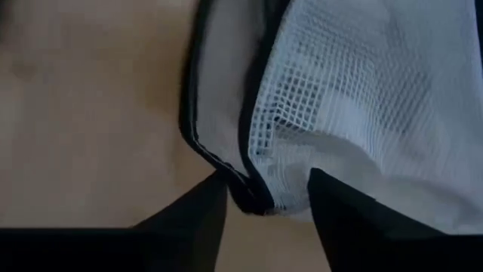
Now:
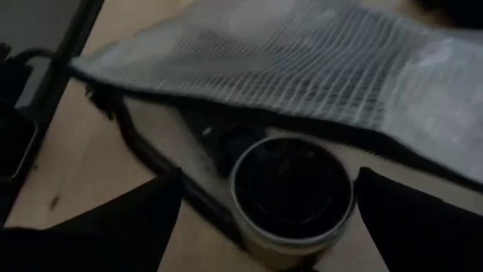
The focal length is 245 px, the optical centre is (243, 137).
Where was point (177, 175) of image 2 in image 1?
on the gripper
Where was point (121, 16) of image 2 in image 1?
out of view
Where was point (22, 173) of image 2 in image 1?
out of view
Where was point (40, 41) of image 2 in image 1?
out of view
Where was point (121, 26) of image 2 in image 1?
out of view
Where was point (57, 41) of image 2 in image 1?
out of view
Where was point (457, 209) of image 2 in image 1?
on the gripper
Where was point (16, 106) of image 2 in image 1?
out of view
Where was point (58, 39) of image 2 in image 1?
out of view
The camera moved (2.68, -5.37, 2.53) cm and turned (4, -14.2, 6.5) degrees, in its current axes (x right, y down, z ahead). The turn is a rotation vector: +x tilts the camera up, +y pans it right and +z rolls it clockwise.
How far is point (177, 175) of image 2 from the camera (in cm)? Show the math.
Same point in image 1: it moves with the camera, so can't triangulate
Depth by eye ≈ 9.9 cm
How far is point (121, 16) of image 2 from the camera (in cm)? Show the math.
Same point in image 1: out of view, so can't triangulate
Depth by eye ≈ 23.5 cm
